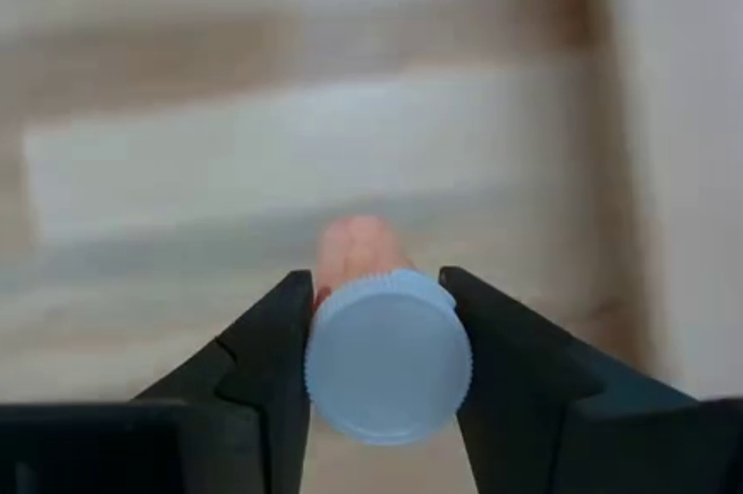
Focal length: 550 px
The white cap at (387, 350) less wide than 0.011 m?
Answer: No.
